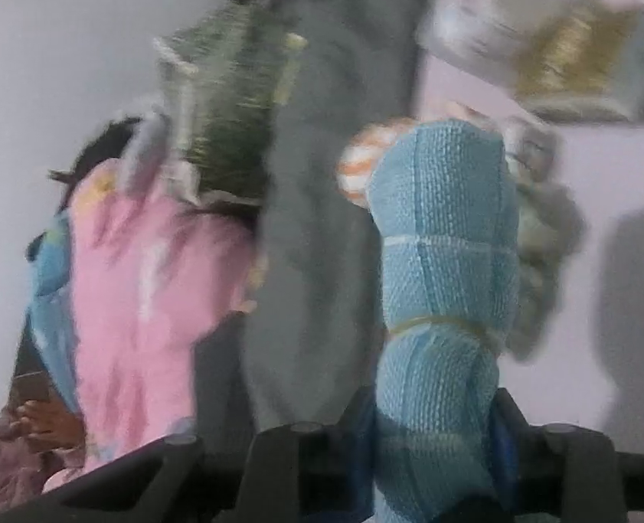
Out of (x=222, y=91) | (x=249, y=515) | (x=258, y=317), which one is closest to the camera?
(x=249, y=515)

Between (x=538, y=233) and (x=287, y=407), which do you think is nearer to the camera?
(x=538, y=233)

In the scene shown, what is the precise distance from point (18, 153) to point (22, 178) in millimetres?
114

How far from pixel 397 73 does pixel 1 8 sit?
262.5cm

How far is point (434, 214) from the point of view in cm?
12.8

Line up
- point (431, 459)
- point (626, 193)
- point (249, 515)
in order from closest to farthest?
point (249, 515), point (431, 459), point (626, 193)

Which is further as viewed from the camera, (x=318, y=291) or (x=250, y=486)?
(x=318, y=291)

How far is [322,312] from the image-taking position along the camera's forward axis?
382mm

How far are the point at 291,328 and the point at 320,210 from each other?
0.085 meters

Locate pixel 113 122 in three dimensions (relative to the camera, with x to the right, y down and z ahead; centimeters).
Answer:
(-65.6, -42.0, 166.1)

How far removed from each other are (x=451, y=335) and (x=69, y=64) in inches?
106.27

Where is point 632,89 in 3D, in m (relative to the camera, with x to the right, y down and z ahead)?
(0.131, -0.076, 0.214)

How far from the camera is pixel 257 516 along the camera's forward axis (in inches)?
2.76

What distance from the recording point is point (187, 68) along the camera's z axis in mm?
831

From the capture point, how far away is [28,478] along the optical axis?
118.5 centimetres

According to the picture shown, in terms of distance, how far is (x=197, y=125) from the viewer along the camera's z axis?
24.11 inches

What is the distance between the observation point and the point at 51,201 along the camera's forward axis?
2.224 meters

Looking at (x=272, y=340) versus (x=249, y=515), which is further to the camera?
(x=272, y=340)

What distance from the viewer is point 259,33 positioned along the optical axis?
2.432ft

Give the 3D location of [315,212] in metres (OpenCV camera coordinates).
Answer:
(-0.005, -0.035, 0.408)

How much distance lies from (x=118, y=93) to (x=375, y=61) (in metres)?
2.334

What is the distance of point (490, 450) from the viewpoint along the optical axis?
108 mm

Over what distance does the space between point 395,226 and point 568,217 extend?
154 millimetres
